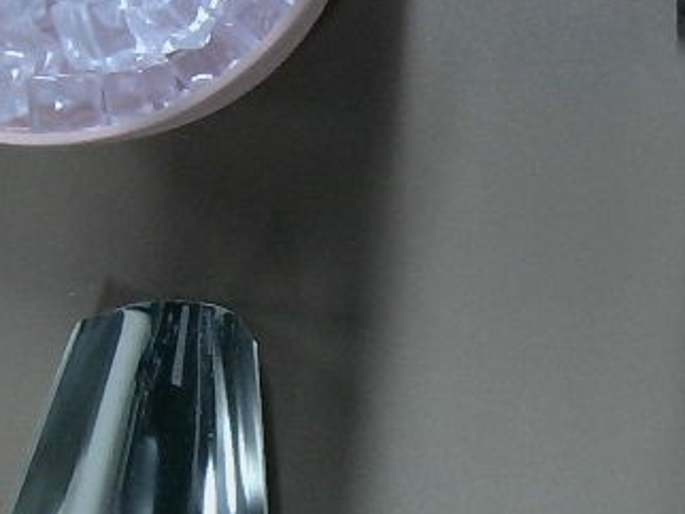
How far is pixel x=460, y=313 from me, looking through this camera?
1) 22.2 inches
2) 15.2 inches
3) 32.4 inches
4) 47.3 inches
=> 2
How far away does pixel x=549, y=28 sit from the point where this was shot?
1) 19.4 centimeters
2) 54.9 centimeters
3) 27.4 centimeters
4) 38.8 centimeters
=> 4
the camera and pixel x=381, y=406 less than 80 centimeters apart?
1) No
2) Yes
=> 2
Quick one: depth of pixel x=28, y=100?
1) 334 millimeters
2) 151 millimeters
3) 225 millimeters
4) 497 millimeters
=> 1
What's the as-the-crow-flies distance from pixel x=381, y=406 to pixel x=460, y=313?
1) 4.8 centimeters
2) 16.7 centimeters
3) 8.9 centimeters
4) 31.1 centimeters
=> 1
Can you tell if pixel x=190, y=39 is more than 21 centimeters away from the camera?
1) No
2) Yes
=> 2
